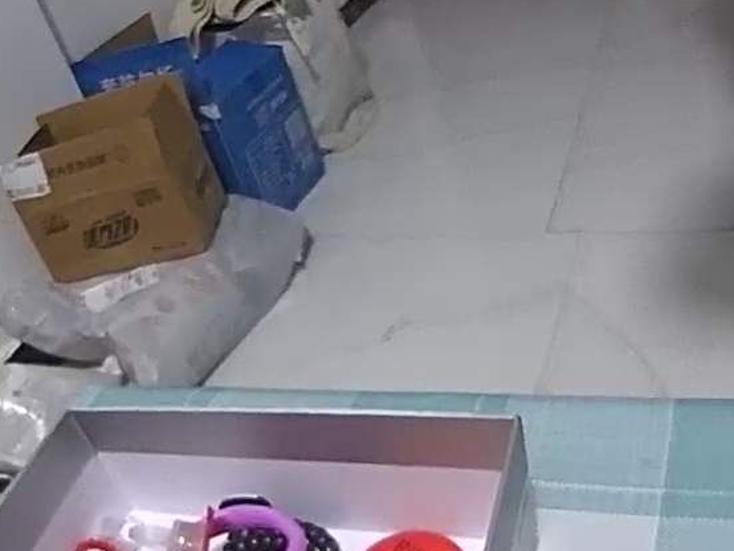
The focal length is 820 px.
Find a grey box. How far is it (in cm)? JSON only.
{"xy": [337, 470], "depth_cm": 28.7}
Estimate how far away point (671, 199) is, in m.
1.13
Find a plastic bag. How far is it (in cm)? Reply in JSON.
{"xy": [175, 321], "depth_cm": 110.9}
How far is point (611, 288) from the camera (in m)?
1.02
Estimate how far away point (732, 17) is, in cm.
157.9
